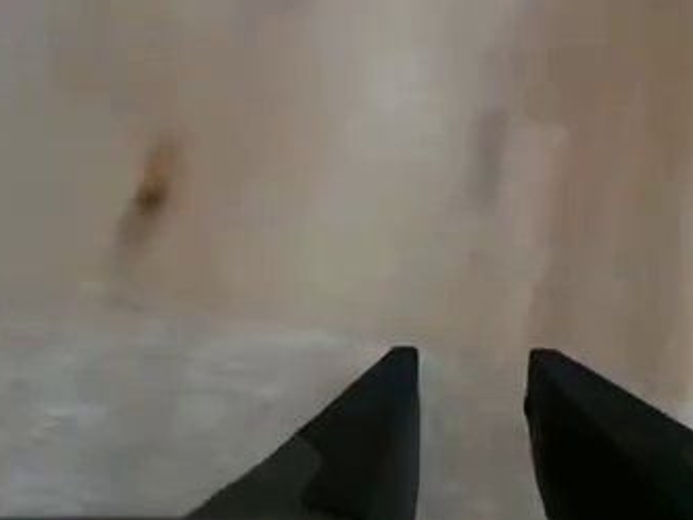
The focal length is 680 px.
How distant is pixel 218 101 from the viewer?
0.543 feet

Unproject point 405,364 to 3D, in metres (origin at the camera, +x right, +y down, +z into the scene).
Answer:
(0.009, 0.015, 0.098)

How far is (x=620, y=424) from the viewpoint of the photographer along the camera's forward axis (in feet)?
0.239

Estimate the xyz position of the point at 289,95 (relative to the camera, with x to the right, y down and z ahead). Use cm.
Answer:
(-1.3, -4.0, 16.8)

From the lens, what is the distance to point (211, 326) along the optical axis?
146mm

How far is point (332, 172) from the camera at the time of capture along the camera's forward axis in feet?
0.532

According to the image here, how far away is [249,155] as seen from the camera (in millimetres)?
162

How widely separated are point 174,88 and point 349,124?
0.042m

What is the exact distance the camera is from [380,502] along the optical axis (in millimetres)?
67

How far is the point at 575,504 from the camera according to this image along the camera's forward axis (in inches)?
3.15

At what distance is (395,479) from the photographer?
7.6 cm

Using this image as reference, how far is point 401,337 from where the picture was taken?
15.0 centimetres

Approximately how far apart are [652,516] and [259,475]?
37mm

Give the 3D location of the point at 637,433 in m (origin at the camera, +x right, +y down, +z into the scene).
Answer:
(0.032, 0.019, 0.071)
